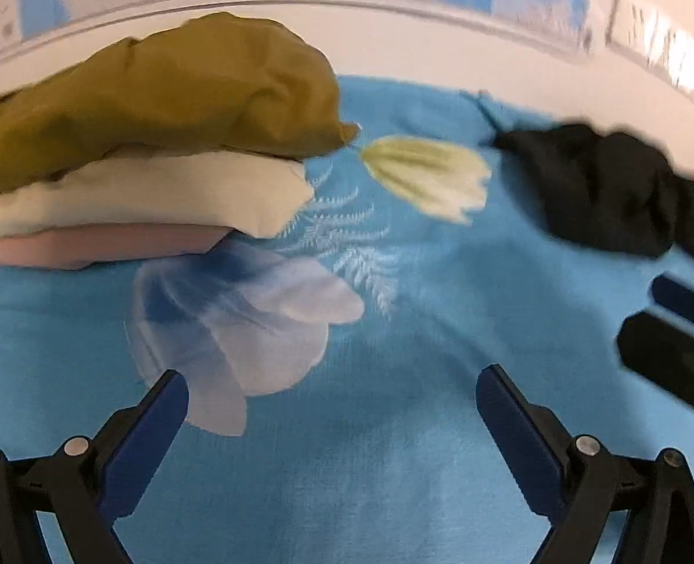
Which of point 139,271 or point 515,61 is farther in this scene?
point 515,61

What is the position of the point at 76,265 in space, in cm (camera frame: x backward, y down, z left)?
(-19.6, -1.0, 18.9)

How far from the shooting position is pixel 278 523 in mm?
127

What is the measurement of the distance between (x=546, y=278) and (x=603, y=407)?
10.8cm

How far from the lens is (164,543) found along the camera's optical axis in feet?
0.36

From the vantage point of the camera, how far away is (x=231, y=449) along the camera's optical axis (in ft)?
0.48

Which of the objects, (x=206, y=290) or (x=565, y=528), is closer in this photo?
(x=565, y=528)

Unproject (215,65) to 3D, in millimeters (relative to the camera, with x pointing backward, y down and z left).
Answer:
(-165, -123, 74)

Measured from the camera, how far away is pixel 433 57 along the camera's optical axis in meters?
0.35

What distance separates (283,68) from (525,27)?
34.0 centimetres

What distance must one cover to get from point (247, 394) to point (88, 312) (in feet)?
0.40

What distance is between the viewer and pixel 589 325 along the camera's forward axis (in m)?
0.22

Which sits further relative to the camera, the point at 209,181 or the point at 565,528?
the point at 209,181

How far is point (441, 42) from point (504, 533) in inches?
17.74

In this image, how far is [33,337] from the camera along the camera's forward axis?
0.16 meters

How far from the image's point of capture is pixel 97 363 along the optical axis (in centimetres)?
16.3

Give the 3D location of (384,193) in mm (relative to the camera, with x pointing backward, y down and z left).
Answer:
(-287, -73, -32)

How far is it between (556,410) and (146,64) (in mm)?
307

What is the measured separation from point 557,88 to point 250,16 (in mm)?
400

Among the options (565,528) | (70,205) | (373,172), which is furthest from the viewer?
(373,172)

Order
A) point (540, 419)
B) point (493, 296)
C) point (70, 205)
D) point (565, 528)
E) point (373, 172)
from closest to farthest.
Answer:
point (565, 528), point (540, 419), point (70, 205), point (493, 296), point (373, 172)

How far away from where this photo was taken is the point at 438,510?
13.6 cm

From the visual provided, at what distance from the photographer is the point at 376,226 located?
259 mm
